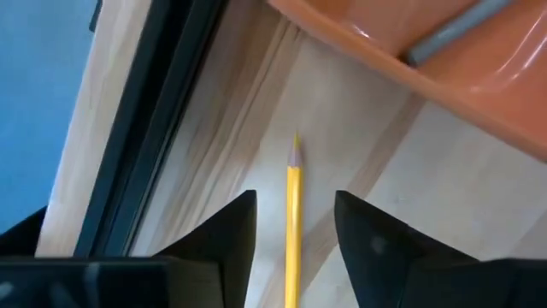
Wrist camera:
fingertips to the grey stick at column 453, row 33 along approach axis (centimetres) = 2.6
fingertips to the yellow pencil at column 292, row 224 along approach axis (centimetres) = 1.9
the grey stick at column 453, row 33 offset left or right (centimetres) = right: 6.2
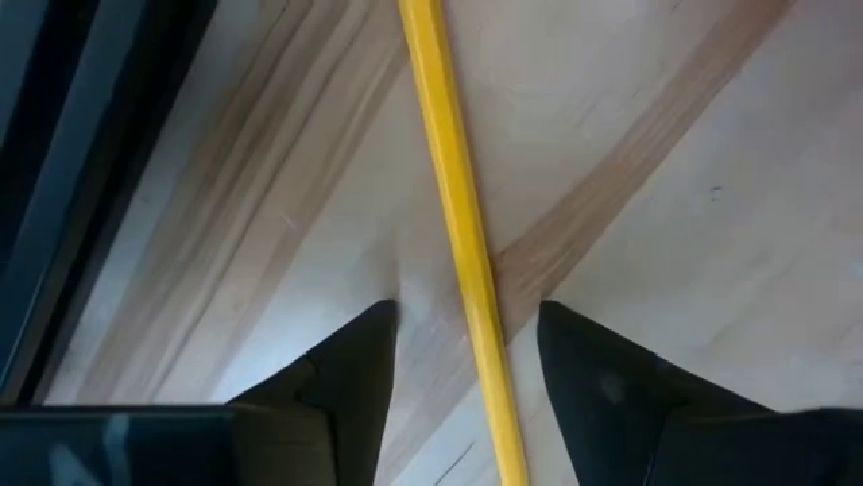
the yellow pencil offset left or right (centimetres) = left: 0.5
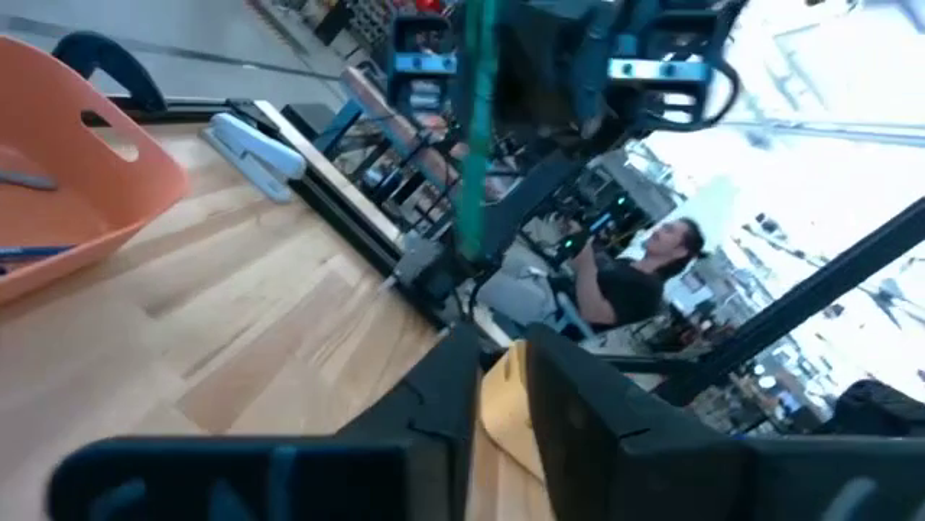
the orange bin at column 87, row 159 offset left or right (centimetres) = left: 29.1
